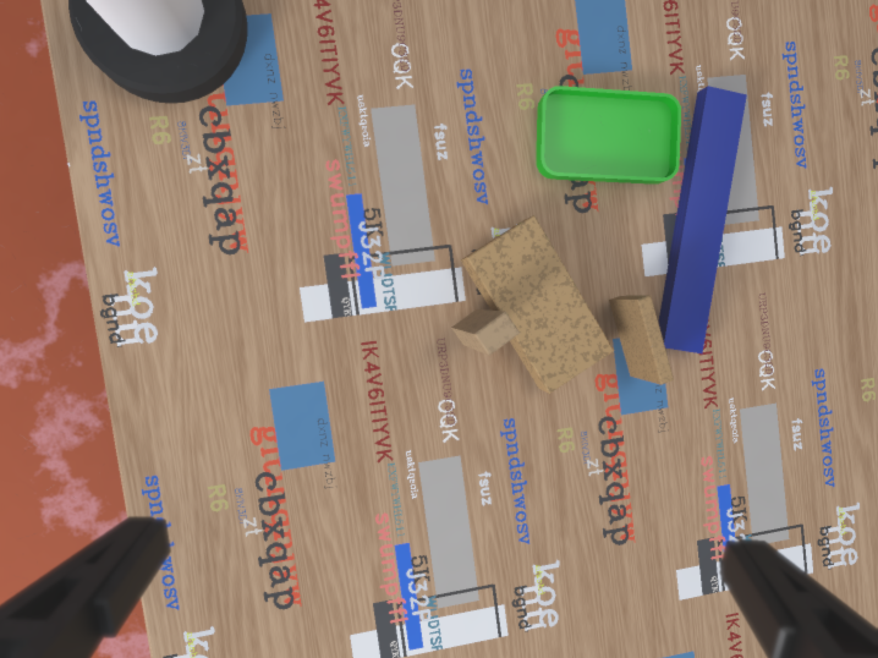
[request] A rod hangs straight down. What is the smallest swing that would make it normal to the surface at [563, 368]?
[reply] 0°
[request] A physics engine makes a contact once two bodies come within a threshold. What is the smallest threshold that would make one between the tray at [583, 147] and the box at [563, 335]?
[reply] 0.030 m
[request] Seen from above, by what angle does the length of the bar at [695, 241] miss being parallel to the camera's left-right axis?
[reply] 81°
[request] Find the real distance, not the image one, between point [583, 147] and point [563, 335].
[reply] 0.121 m
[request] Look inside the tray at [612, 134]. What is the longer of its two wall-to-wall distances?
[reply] 0.086 m
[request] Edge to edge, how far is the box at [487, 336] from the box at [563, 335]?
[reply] 0.007 m
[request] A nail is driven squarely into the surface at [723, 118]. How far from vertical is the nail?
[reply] 0°
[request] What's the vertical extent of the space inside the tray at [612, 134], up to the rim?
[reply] 0.008 m
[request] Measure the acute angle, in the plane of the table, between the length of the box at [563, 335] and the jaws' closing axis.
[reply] 56°
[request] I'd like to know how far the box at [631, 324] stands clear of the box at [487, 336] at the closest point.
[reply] 0.080 m
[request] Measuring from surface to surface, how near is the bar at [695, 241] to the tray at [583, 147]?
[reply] 0.009 m
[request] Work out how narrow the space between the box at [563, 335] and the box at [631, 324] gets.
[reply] 0.014 m
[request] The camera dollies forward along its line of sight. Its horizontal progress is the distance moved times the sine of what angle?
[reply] 8°
